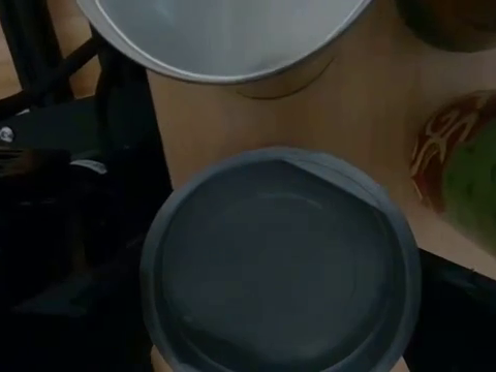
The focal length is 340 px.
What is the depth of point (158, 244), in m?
0.081
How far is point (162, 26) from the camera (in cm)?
6.6
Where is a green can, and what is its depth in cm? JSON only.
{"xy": [493, 155], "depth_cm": 9.5}
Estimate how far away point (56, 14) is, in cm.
21.3
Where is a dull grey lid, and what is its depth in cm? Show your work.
Position in the image: (281, 272)
Endpoints: (143, 259), (417, 259)
Span in the image = 417 - 143 = 274 px
Physical span ≈ 6.4 cm
Depth = focal length · physical span / span in the image = 340 · 6.4 / 274 = 7.9 cm
